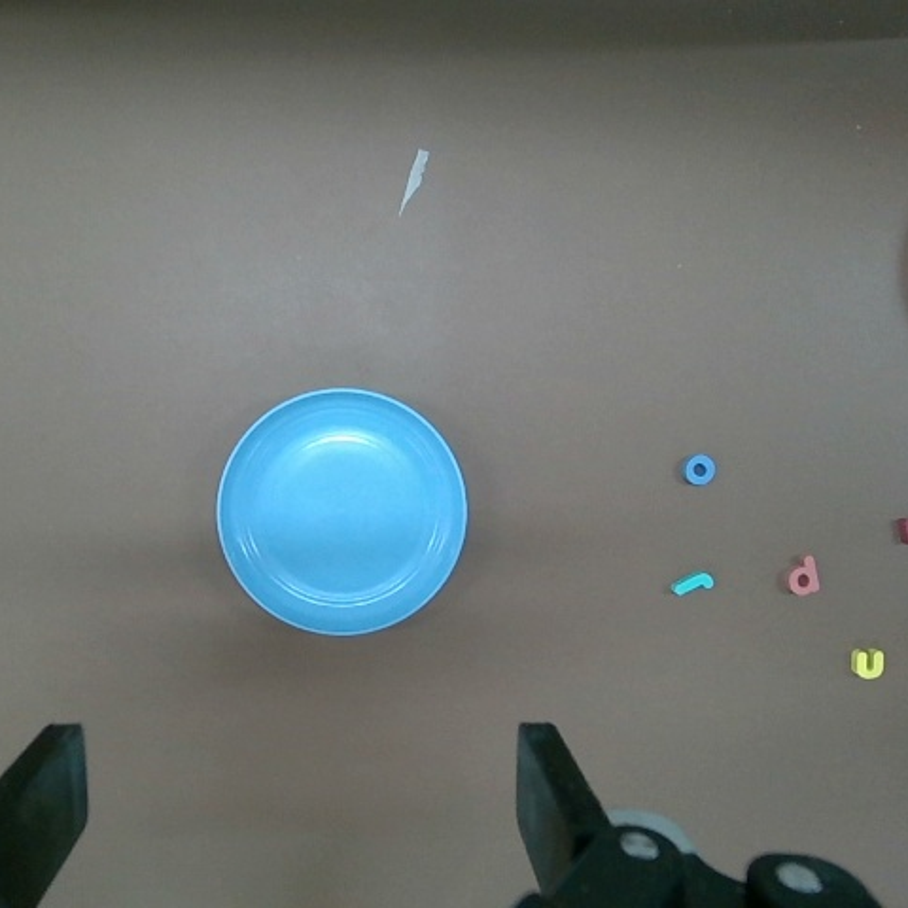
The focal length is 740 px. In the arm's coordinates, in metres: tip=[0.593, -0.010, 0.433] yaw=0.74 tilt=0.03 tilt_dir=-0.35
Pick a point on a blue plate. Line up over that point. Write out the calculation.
Blue plate: pixel (341, 492)
Going straight down, the gripper lands at: (329, 475)
Error right in the picture: about 0.009 m
Error up in the picture: about -0.014 m
Picture right, in the arm's axes = (cos(yaw), sin(yaw)) = (cos(0.74), sin(0.74)) = (0.738, 0.674)
Picture up, in the arm's axes = (-sin(yaw), cos(yaw)) = (-0.674, 0.738)
Move = error right * picture right + error up * picture up = 0.009 * (0.738, 0.674) + (-0.014) * (-0.674, 0.738) = (0.016, -0.004) m
Target = tip + move = (0.593, -0.010) + (0.016, -0.004) = (0.609, -0.014) m
Length of the move = sqrt(0.016^2 + (-0.004)^2) = 0.016 m
Already lined up (within 0.02 m)? 0.016 < 0.02, so yes
